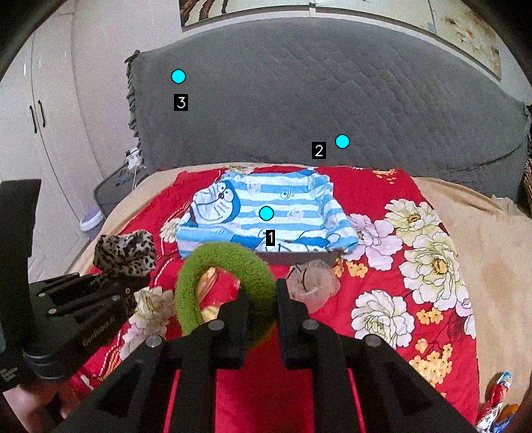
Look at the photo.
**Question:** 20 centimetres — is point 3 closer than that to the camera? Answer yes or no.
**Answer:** no

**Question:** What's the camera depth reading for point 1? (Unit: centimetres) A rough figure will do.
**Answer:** 48

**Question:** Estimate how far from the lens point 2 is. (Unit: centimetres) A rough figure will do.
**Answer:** 63

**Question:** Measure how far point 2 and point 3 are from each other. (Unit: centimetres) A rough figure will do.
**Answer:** 68

